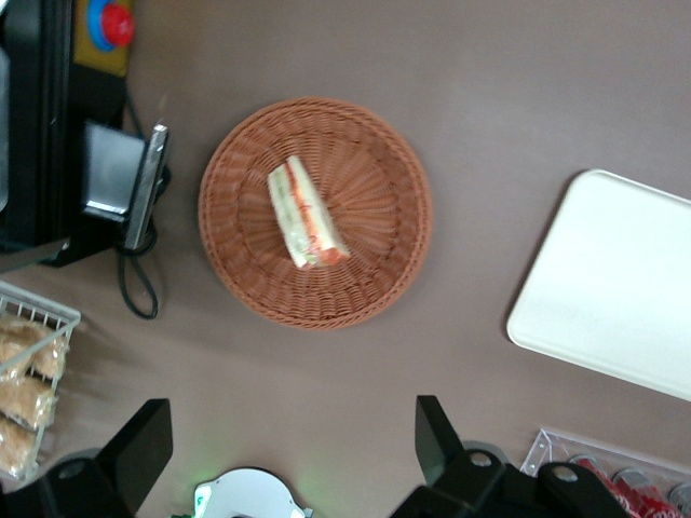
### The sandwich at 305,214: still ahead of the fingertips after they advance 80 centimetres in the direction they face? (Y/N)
N

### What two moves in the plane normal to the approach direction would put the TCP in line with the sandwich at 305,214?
Correction is 3.6 centimetres left and 5.6 centimetres up.

